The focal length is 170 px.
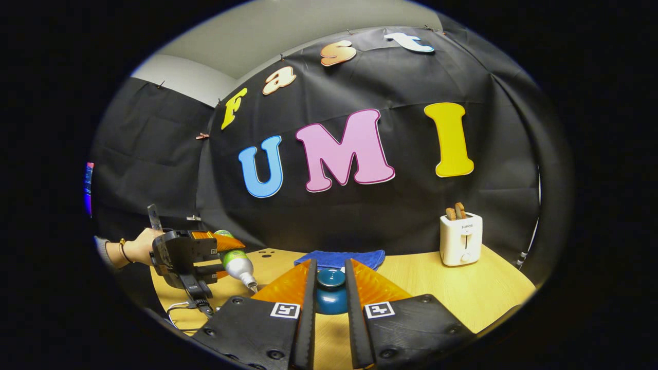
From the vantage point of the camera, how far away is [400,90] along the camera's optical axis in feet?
1.647

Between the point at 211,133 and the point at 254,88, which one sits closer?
the point at 254,88

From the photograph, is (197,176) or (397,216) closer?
(397,216)

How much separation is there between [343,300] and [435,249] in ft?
1.970

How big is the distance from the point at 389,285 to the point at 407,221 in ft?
1.735

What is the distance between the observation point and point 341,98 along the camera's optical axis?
0.627 meters

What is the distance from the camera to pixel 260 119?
849 millimetres

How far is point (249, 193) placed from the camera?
2.807 ft

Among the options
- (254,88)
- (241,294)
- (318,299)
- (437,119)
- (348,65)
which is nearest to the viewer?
(318,299)

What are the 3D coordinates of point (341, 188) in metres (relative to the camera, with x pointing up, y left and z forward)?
(0.003, -0.043, 0.641)

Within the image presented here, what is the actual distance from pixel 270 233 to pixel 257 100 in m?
0.979

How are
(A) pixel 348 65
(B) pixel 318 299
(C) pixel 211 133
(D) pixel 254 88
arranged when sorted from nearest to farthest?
(B) pixel 318 299
(A) pixel 348 65
(D) pixel 254 88
(C) pixel 211 133

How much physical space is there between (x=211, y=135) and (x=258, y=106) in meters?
0.706

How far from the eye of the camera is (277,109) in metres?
0.798

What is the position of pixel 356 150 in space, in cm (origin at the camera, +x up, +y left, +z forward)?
(16.6, -9.7, 59.9)

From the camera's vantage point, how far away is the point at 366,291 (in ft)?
0.261

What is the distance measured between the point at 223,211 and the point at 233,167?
0.352 meters

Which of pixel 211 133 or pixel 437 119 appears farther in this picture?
pixel 211 133

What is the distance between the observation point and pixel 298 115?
2.388 feet

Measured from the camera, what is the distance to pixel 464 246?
1.037 ft

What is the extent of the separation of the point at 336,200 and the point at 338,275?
0.548 meters

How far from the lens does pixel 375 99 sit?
1.836 ft

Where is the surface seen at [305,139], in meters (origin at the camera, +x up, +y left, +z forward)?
(0.254, 0.112, 0.701)
